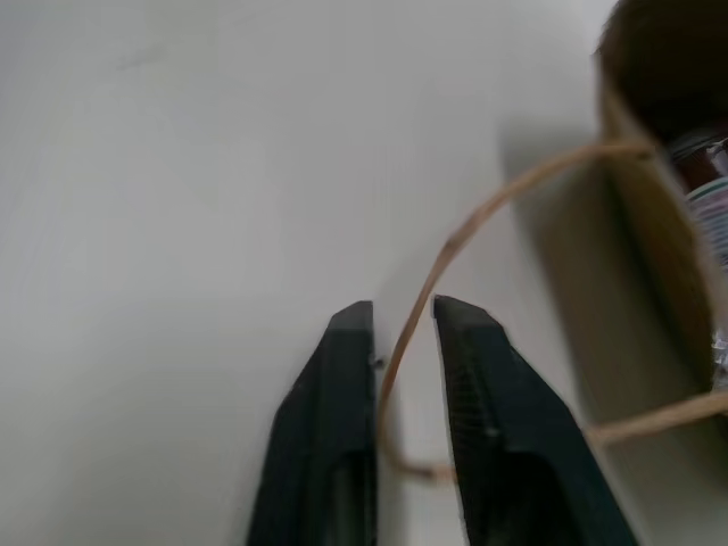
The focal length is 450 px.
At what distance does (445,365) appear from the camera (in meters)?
0.085

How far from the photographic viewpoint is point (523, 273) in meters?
0.155

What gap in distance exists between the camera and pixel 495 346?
73mm

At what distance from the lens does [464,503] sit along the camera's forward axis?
7.2cm

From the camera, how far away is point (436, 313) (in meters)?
0.095

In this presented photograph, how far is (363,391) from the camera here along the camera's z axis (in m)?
0.066

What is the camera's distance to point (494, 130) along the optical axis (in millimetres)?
185

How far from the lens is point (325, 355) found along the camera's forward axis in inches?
2.86

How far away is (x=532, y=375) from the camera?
0.068 meters
